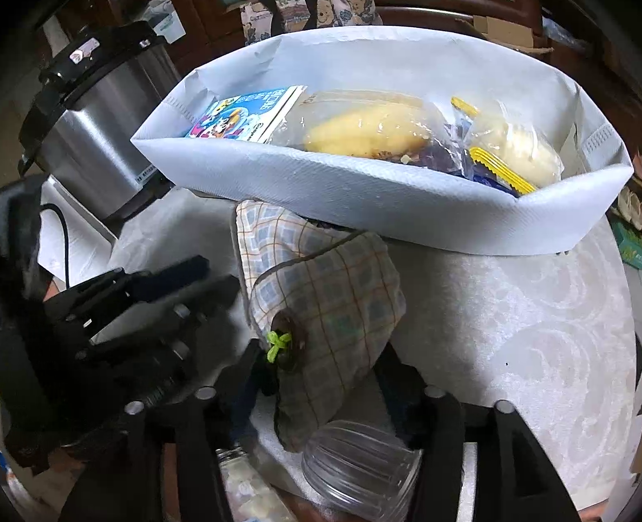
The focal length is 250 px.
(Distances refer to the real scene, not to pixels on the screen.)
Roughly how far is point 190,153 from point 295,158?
7.5 cm

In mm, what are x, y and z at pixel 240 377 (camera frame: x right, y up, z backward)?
(-29, -42, -80)

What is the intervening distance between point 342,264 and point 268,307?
0.129 feet

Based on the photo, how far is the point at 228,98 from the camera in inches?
8.42

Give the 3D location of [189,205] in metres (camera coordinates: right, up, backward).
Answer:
(-0.132, 0.059, -0.227)

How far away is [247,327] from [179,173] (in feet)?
0.403

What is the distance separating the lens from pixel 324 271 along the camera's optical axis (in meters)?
0.111

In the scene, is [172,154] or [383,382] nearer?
[383,382]

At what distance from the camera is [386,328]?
101 millimetres

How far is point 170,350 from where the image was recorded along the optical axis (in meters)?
0.097

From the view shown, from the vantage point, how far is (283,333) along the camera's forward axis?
10.3 cm

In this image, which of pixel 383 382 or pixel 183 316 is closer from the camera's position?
pixel 383 382

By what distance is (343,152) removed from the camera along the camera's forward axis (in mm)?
130

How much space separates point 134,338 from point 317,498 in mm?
119

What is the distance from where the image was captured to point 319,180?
97 millimetres

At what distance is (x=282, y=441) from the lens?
91mm

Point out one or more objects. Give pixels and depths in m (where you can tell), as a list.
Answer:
- clear plastic jar (359, 466)
- lidded jar (241, 478): 0.089 m
- plaid fabric pouch (323, 306): 0.105 m
- white fabric bin (404, 200)
- pale tablecloth (507, 323): 0.109 m

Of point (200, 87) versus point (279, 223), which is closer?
point (279, 223)
